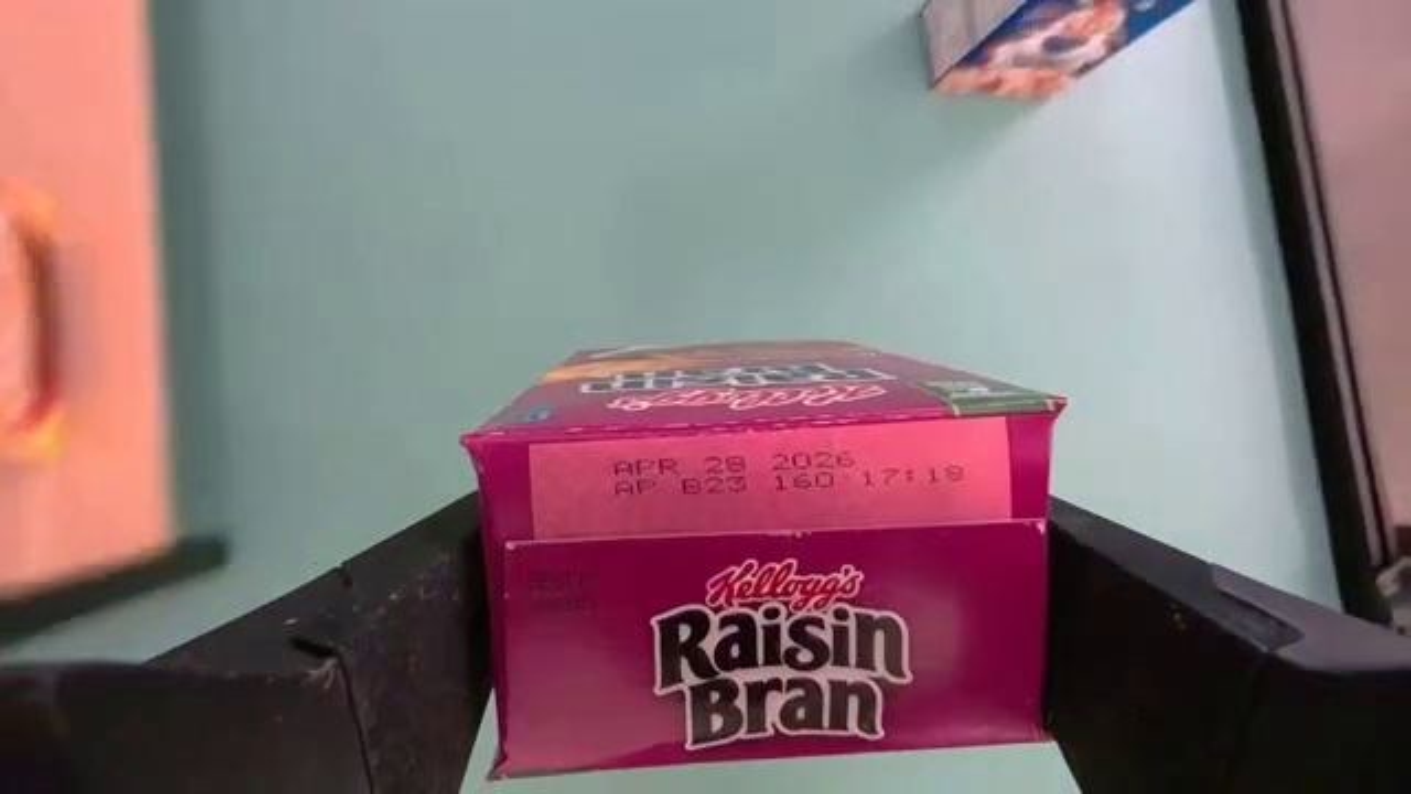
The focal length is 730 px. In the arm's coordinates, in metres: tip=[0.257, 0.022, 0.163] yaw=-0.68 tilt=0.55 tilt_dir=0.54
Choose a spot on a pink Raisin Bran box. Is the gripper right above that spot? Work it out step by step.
Pink Raisin Bran box: at (766, 499)
Spot straight below the gripper: (773, 521)
Offset right in the image ≈ -0.008 m
Offset up in the image ≈ 0.003 m
Image right, in the arm's axes = (cos(yaw), sin(yaw)) = (cos(-0.68), sin(-0.68)) = (0.778, -0.629)
Image up, in the arm's axes = (-sin(yaw), cos(yaw)) = (0.629, 0.778)
Move = offset right × image right + offset up × image up = -0.008 × (0.778, -0.629) + 0.003 × (0.629, 0.778) = (-0.004, 0.007) m
New position = tip + move = (0.257, 0.022) + (-0.004, 0.007) = (0.253, 0.029) m
Distance to move = √((-0.004)² + 0.007²) = 0.008 m
Lined up (within 0.02 m)? 0.008 < 0.02, so yes
